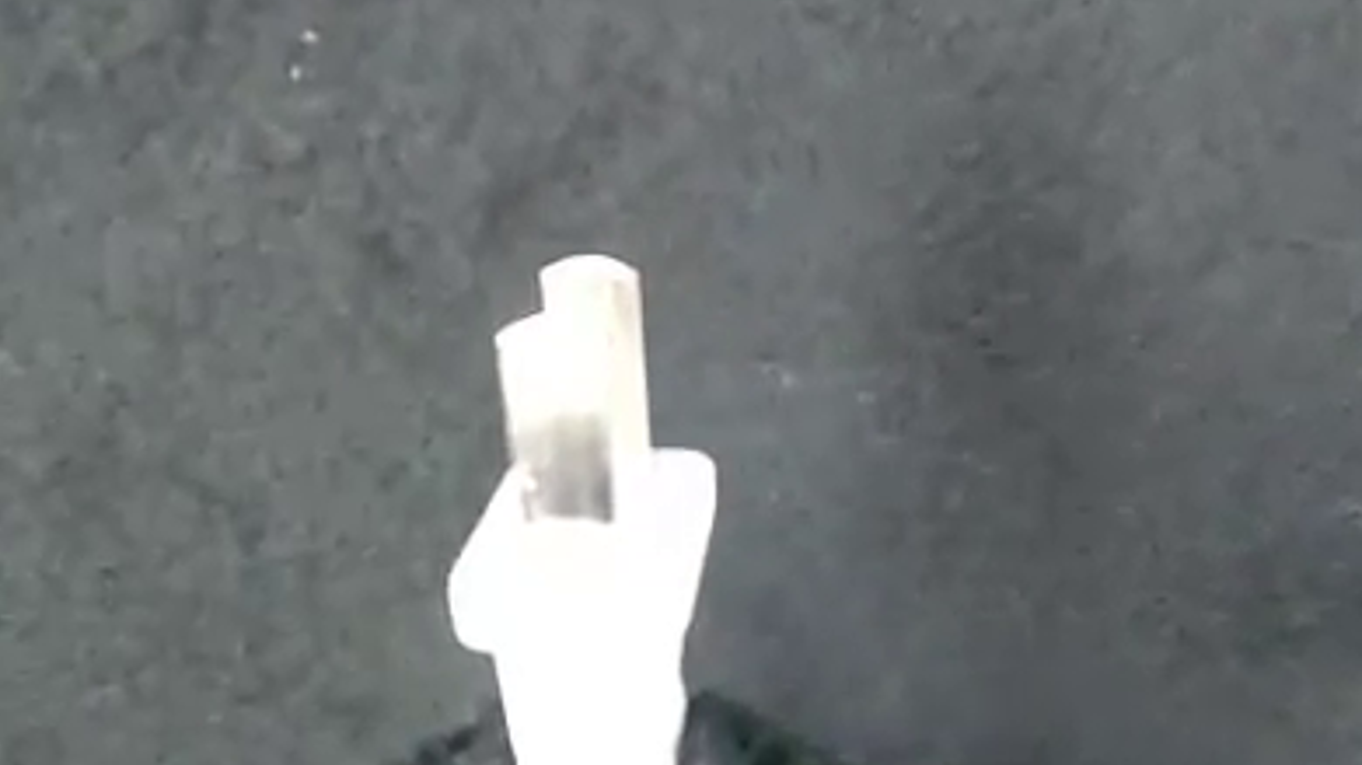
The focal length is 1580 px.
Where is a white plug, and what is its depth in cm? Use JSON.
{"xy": [574, 585], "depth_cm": 10.7}
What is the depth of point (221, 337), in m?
0.15
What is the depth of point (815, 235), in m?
0.15
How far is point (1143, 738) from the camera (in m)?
0.18
